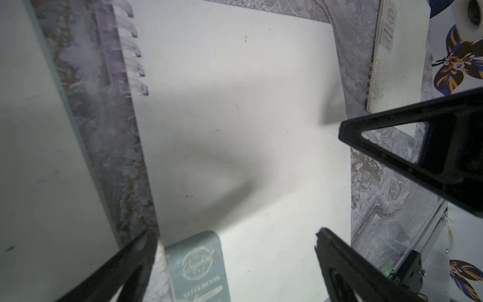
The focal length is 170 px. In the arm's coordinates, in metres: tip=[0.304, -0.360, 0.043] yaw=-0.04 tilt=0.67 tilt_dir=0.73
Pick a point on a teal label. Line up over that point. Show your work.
Teal label: at (193, 256)
Where the gripper would land: (217, 217)
Error right in the image: about -0.017 m
Error up in the image: about -0.022 m
Image right, in the arm's axes = (cos(yaw), sin(yaw)) = (cos(-0.04), sin(-0.04)) = (0.999, -0.040)
Image up, in the arm's axes = (-sin(yaw), cos(yaw)) = (0.040, 0.999)
Move = error right * image right + error up * image up = -0.017 * (0.999, -0.040) + (-0.022) * (0.040, 0.999) = (-0.018, -0.021) m
New position = tip + move = (0.304, -0.360) + (-0.018, -0.021) = (0.286, -0.381) m
Length of the move = sqrt((-0.018)^2 + (-0.021)^2) = 0.028 m
Lined up to begin with (within 0.02 m)? 0.028 >= 0.02, so no
